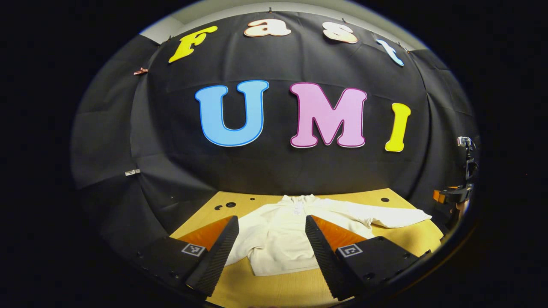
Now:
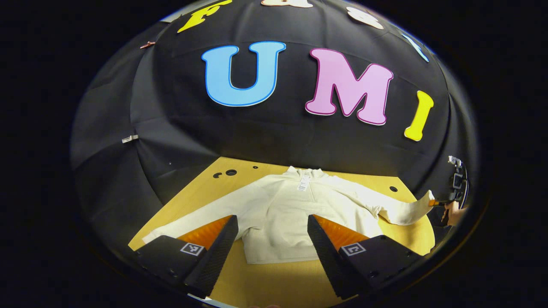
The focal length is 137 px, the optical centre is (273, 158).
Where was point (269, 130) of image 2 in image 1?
[262, 164]
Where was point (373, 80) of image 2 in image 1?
[348, 105]
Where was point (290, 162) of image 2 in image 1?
[283, 191]
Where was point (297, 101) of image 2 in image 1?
[283, 137]
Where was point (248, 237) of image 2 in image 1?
[253, 255]
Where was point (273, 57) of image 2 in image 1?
[259, 96]
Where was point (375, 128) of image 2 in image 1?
[355, 149]
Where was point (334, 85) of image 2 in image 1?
[313, 118]
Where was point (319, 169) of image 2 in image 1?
[311, 194]
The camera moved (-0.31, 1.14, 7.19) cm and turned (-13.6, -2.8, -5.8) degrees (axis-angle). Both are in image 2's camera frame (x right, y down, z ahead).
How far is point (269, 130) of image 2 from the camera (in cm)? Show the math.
In image 1: (262, 164)
Lens distortion: small
Without the rotation = (262, 164) rotated by (13.6, 2.8, 5.8) degrees = (270, 130)
Parallax in x = 270 - 269 = 1 px, too small to triangulate
Estimated depth ~ 55.4 cm
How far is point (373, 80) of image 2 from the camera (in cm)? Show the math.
In image 1: (348, 105)
Lens distortion: too large to triangulate
Estimated depth ~ 31.1 cm
